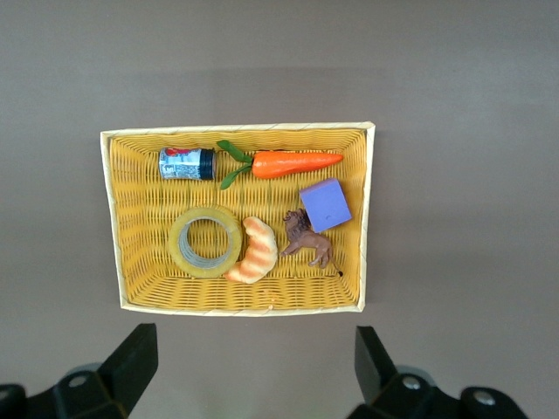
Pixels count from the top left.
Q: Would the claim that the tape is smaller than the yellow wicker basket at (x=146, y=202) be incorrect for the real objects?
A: No
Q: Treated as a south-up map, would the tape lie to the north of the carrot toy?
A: Yes
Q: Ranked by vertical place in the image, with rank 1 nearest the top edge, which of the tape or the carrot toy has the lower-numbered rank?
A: The carrot toy
